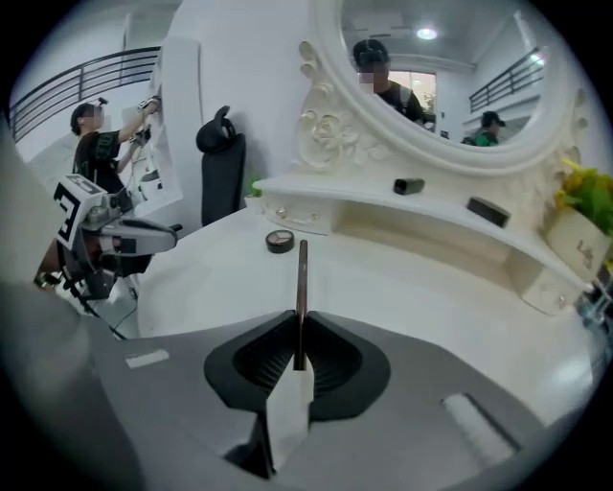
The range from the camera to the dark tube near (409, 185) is 0.171 m.
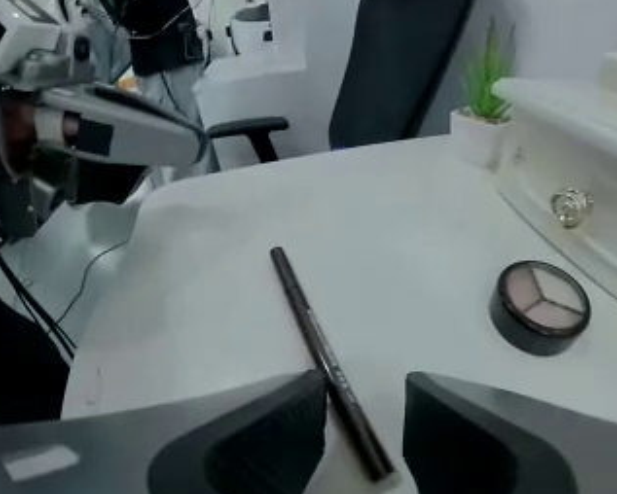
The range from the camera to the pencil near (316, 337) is 0.135 m.
